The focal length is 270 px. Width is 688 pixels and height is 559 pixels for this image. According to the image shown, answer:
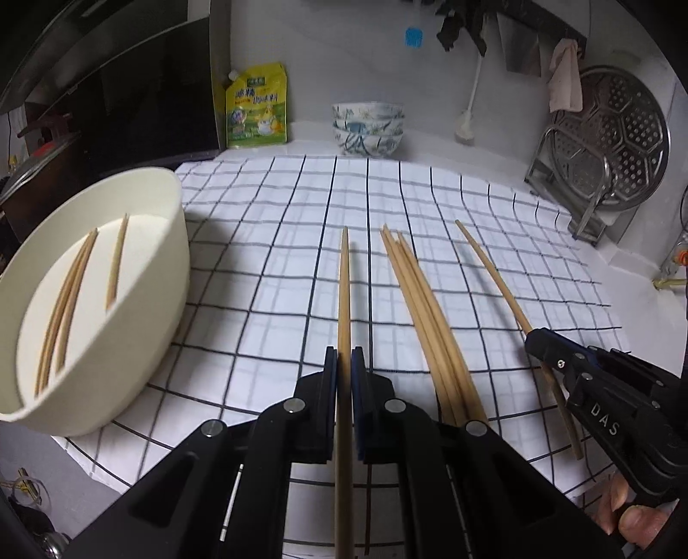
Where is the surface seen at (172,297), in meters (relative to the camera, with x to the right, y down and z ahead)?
(-0.116, 0.006, 0.152)

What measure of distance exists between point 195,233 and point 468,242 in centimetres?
30.5

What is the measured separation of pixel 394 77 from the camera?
1.202ft

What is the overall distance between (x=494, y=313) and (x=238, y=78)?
56.8cm

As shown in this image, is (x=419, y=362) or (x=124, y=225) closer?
(x=419, y=362)

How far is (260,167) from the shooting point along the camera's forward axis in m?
0.344

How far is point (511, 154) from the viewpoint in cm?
44.3

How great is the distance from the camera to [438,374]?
0.547 ft

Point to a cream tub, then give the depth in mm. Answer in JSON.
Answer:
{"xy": [142, 301], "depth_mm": 113}

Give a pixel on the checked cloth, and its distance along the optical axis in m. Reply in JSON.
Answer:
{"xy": [267, 275], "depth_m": 0.220}

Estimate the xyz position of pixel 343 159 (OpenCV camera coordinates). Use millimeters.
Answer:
(0, -189, 355)

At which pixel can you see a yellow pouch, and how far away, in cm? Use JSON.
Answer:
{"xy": [257, 112], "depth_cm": 40.5}

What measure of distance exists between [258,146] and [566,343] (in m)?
0.542

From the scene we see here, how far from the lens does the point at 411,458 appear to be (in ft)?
0.182

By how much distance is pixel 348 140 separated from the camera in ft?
1.168

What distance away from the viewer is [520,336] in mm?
194

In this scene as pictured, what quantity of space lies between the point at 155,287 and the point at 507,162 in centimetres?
63.9

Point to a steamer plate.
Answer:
[611,142]

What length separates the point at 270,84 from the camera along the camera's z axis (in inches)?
14.81

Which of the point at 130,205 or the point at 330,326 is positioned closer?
the point at 330,326

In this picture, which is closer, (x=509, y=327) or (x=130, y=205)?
(x=509, y=327)
